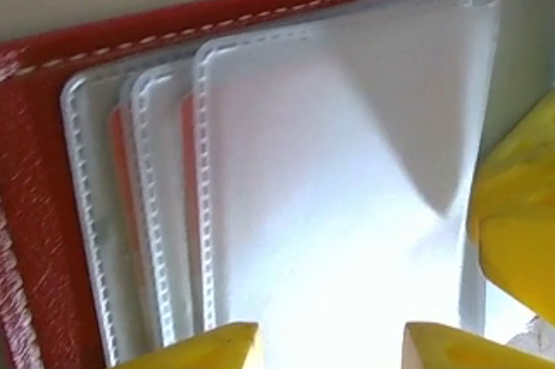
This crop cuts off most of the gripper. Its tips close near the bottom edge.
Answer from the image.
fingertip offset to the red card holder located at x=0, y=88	Left: 4cm, up: 4cm, back: 0cm
